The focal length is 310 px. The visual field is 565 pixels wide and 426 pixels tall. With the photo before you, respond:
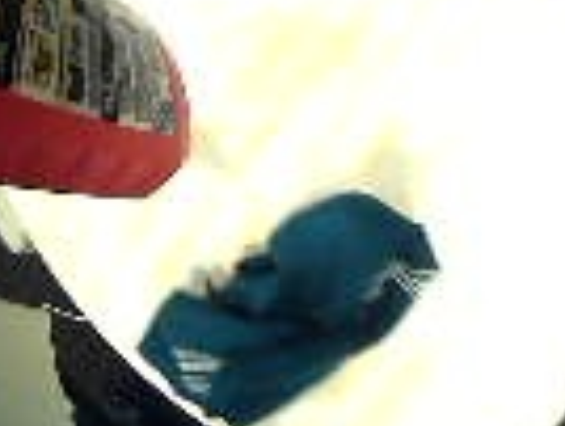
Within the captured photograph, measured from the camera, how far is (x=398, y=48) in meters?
0.374

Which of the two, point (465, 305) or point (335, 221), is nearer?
point (335, 221)

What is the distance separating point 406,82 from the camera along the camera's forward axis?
37.4 centimetres

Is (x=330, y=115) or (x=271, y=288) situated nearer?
(x=271, y=288)

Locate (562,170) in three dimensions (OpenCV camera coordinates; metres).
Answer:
(0.386, -0.025, 0.339)

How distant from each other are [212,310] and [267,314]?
6.0 centimetres

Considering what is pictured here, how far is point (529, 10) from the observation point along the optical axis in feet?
1.079

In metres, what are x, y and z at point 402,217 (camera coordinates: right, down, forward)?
(0.114, 0.009, 0.304)

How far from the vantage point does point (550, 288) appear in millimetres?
353

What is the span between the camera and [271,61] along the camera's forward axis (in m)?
0.403

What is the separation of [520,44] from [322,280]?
1.436ft

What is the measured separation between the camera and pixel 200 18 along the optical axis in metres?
0.422

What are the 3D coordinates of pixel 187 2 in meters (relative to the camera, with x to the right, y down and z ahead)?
(-0.168, -0.302, 0.426)

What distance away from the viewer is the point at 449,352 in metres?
0.383

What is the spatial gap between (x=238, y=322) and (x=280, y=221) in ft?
0.421

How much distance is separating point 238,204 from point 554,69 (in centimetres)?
50.6

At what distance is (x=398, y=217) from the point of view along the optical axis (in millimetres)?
305

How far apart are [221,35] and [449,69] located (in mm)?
335

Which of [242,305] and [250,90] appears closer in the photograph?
[242,305]

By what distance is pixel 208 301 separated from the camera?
0.377 m

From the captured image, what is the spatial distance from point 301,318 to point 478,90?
363 mm
